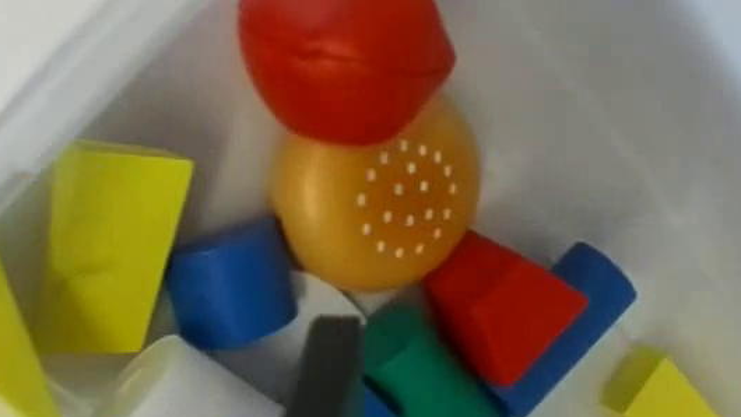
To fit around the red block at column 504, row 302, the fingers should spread 43 mm.
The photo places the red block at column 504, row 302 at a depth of 321 mm.
